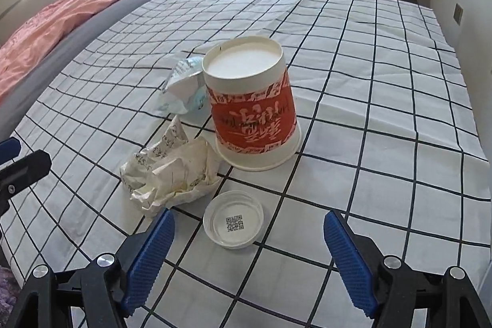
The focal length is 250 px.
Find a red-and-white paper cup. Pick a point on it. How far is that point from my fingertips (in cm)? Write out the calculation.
Where the fingertips would meet: at (252, 216), depth ≈ 12.9 cm
Red-and-white paper cup: at (246, 70), depth ≈ 13.6 cm
Ahead = object depth - fingertip depth = 13.6 - 12.9 = 0.7 cm
Right of the fingertips ≈ -0.3 cm
Down from the fingertips ≈ -8.1 cm
Total distance = sqrt(ahead^2 + right^2 + down^2) = sqrt(0.7^2 + (-0.3)^2 + (-8.1)^2) = 8.1 cm
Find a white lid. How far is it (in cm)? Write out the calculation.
Location: (232, 219)
Opposite edges: (203, 219), (263, 219)
Size in the image = 263 - 203 = 60 px
Real size ≈ 4.1 cm
Depth = focal length * real size / size in the image = 250 * 4.1 / 60 = 17.1 cm
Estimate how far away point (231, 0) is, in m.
0.452
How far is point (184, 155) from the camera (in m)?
0.157
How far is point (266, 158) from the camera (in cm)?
18.0
